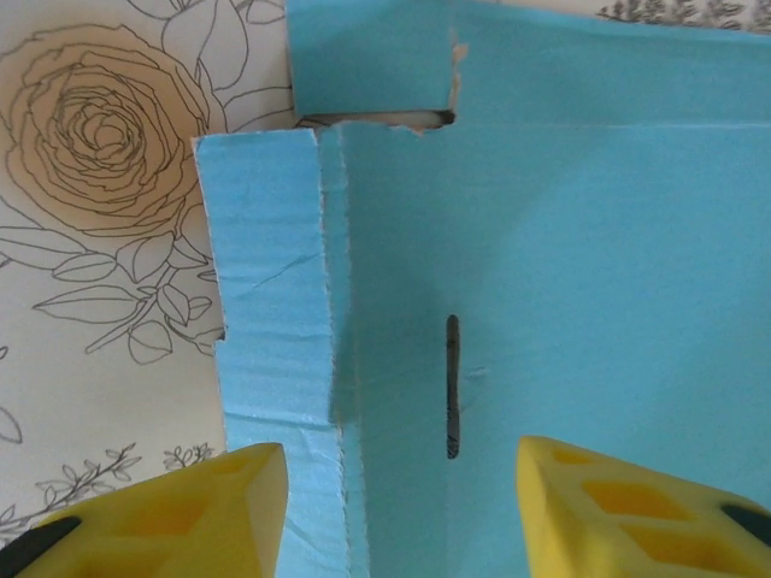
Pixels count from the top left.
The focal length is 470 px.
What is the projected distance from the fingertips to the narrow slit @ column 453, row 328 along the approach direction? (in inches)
1.3 in.

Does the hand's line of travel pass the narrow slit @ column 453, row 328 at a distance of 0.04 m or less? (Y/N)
Y.

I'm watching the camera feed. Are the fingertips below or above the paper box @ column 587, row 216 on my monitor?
Below.

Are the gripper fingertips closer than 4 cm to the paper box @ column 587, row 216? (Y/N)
N.

